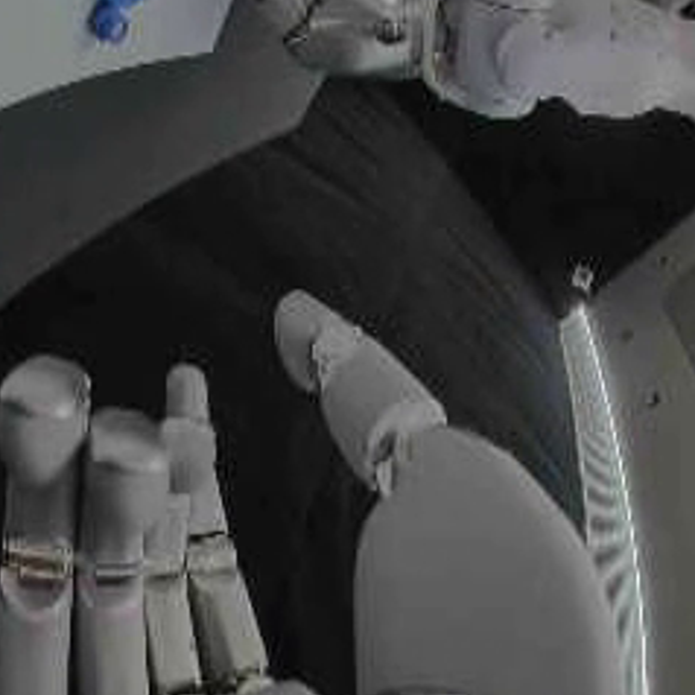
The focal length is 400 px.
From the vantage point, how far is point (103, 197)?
337 mm

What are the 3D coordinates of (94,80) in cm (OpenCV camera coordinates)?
(-17.1, -16.9, 23.2)

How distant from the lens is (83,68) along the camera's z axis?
0.211 metres

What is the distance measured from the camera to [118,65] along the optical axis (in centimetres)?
24.3

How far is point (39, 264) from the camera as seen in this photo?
0.949 feet

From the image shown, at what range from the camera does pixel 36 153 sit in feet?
0.707

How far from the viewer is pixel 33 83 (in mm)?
178

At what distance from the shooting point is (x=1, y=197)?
0.202 meters

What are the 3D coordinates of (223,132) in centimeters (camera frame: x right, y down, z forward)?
(-16.1, -24.8, 51.7)

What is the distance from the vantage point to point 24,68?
164 mm

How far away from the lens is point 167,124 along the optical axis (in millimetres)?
371

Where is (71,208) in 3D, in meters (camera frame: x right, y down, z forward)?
(-0.239, -0.115, 0.295)
